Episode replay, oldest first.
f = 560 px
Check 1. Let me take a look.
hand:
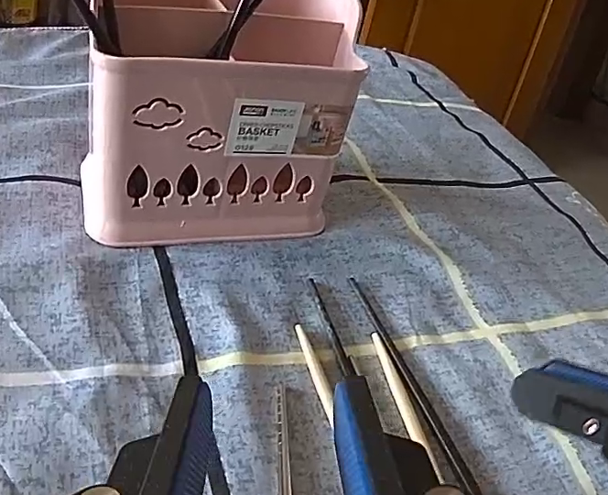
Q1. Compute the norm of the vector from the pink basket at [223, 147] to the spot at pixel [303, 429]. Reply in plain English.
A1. It's about 14.9 centimeters.

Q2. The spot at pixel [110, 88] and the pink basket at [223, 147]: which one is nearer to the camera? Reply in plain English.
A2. Looks like the spot at pixel [110, 88].

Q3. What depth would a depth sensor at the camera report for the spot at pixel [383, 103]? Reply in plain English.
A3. Its depth is about 54.3 centimeters.

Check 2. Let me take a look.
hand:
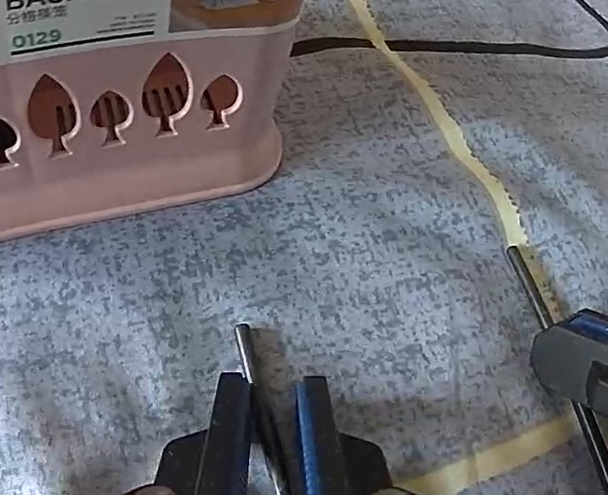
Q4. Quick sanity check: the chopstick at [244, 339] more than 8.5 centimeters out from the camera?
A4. yes

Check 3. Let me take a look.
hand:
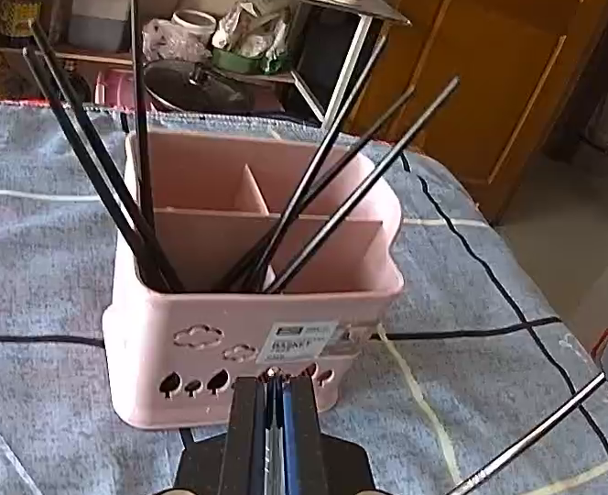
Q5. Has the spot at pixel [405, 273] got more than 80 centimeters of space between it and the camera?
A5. no

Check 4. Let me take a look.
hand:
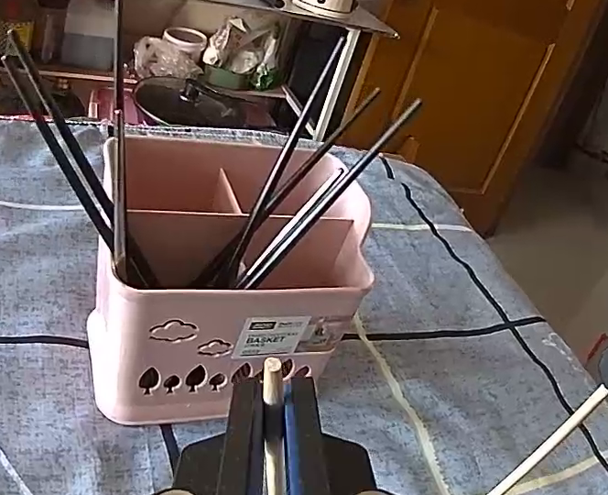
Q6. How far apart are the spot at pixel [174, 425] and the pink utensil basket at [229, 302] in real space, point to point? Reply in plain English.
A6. It comes to 10.1 centimeters.

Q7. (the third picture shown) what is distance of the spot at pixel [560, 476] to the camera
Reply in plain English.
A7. Looks like 36.8 centimeters.

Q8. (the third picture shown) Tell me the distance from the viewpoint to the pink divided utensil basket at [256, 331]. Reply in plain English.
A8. I'd say 28.4 centimeters.

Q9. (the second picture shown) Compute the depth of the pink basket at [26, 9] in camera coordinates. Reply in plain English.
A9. It's roughly 9.1 centimeters from the lens.

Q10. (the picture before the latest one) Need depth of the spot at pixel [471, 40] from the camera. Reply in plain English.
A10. Estimated at 153.7 centimeters.

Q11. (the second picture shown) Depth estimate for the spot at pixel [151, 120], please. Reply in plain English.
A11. The camera is 13.2 centimeters from the spot at pixel [151, 120].

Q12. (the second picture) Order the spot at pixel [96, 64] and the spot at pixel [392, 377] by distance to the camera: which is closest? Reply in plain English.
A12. The spot at pixel [96, 64] is the nearer one.

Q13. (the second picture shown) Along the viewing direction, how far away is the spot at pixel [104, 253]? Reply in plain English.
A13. Approximately 13.8 centimeters.

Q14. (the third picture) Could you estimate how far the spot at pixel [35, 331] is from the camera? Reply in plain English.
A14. 32.7 centimeters, roughly.

